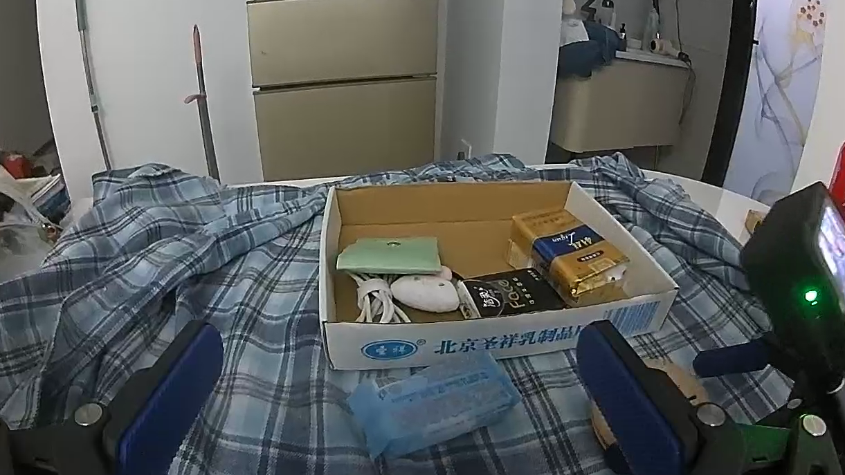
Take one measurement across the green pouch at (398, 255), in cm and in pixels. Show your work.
True size ≈ 7.0 cm
Endpoints: (337, 257), (438, 255)
Size in pixels = √((438 - 337)² + (257 - 255)²) = 101 px
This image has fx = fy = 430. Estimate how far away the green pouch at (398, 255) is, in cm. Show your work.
Depth = focal length × true size / size in pixels = 430 × 7.0 / 101 = 29.8 cm
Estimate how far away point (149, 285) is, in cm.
26.6
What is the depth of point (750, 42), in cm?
136.0
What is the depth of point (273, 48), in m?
1.04
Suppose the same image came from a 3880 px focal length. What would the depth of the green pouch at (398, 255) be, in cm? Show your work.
Depth = focal length × true size / size in pixels = 3880 × 7.0 / 101 = 268.9 cm
